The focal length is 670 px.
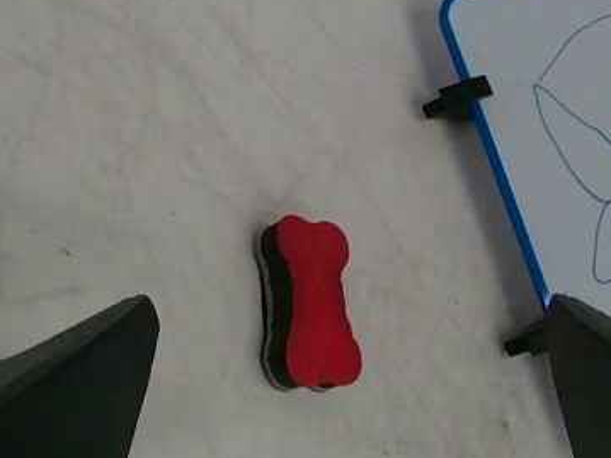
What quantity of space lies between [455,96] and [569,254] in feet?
0.37

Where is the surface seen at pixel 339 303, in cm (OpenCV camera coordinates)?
(1.5, 3.2, 28.2)

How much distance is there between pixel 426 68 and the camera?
41.3 cm

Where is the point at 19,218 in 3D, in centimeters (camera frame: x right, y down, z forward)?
(-9.7, -0.3, 23.4)

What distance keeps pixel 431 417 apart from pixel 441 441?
0.041ft

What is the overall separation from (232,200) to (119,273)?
62 mm

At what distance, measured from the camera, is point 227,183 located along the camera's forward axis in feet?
0.95

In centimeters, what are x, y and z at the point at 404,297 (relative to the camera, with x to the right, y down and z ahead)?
(5.0, 3.4, 33.5)

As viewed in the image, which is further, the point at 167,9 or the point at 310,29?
the point at 310,29

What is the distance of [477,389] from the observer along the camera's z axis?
34.5cm

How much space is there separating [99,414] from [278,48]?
0.25 metres

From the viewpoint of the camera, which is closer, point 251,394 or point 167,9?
point 251,394

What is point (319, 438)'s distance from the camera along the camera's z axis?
27.6 cm

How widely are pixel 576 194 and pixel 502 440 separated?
0.15m

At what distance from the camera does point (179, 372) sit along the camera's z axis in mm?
249

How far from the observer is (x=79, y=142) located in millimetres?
257

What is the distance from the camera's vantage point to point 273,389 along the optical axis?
27.0cm

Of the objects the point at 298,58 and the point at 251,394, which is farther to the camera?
the point at 298,58

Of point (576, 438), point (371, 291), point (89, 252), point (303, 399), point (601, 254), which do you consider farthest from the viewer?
point (601, 254)

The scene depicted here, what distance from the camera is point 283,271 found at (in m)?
0.28

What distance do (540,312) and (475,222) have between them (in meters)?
0.07

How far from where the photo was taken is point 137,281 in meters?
0.25

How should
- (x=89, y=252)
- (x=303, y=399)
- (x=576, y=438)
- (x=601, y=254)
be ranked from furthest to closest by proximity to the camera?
(x=601, y=254) > (x=303, y=399) > (x=89, y=252) > (x=576, y=438)
